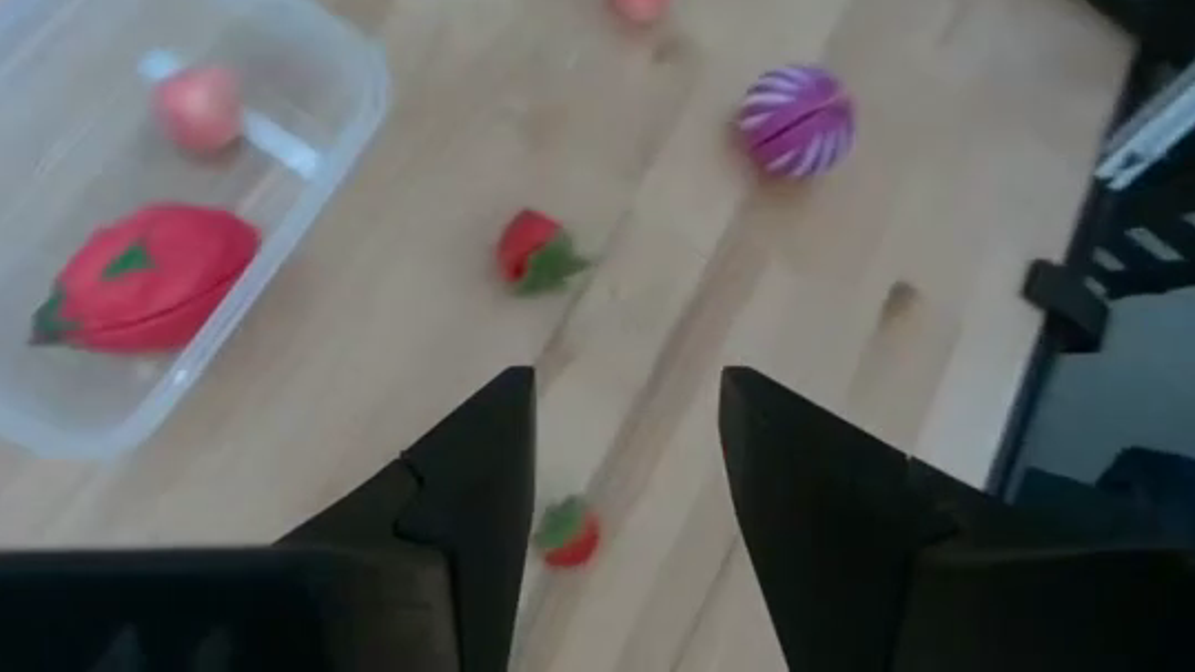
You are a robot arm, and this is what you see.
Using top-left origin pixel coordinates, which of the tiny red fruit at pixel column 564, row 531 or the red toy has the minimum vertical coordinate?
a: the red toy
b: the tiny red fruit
a: the red toy
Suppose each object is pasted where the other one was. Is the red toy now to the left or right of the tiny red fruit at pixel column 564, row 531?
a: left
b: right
b: right
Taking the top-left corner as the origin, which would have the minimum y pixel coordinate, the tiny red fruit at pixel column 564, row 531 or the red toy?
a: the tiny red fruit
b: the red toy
b: the red toy
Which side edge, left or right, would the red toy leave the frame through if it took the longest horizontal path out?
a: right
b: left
a: right
